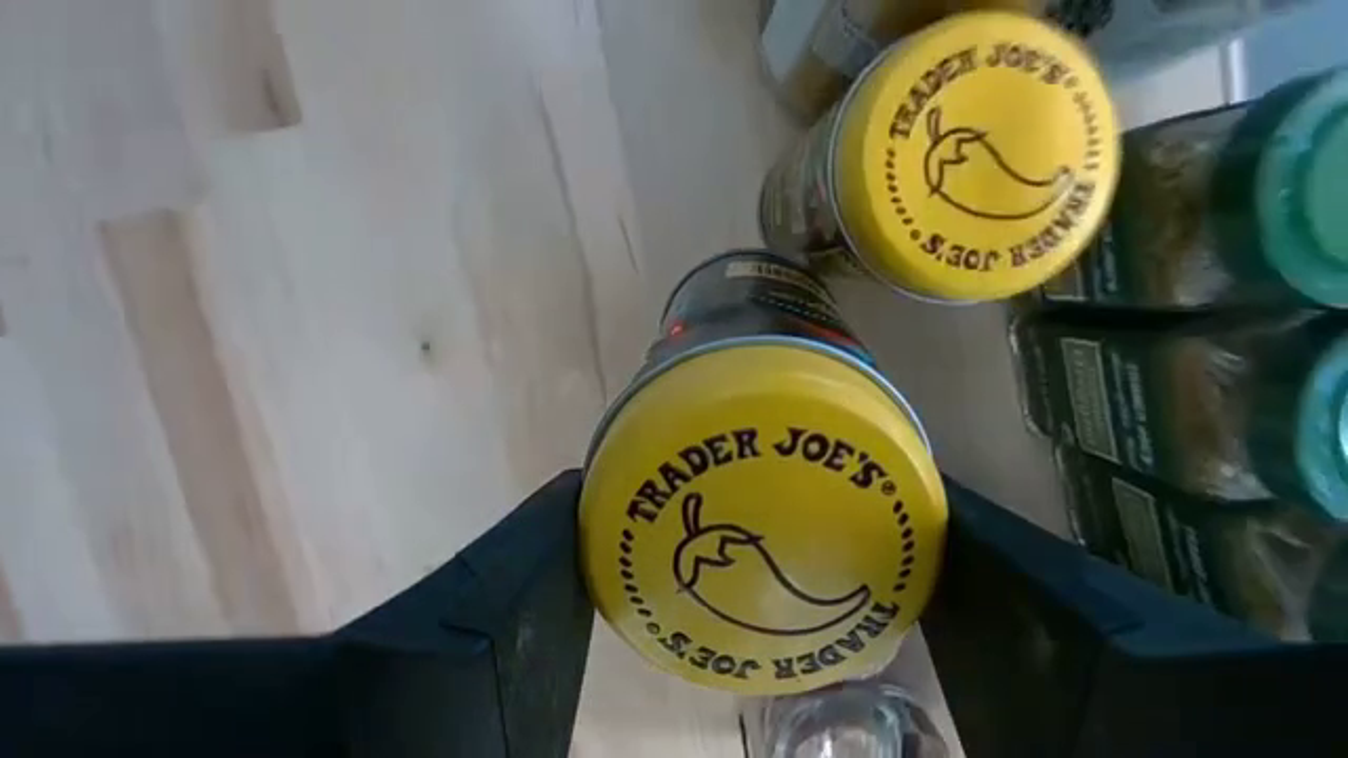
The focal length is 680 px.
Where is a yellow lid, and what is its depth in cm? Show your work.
Location: (765, 495)
Edge pixels: (580, 520), (944, 520)
Size in the image = 944 − 580 = 364 px
Physical size ≈ 4.6 cm
Distance from the camera = focal length × physical size ÷ size in the image = 680 × 4.6 ÷ 364 = 8.6 cm
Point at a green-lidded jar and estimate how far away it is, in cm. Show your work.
Location: (1224, 234)
Edge pixels: (1195, 114), (1195, 308)
Size in the image = 308 − 114 = 194 px
Physical size ≈ 4.1 cm
Distance from the camera = focal length × physical size ÷ size in the image = 680 × 4.1 ÷ 194 = 14.4 cm
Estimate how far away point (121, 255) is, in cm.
26.0
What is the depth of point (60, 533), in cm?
27.4
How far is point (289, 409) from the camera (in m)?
0.271
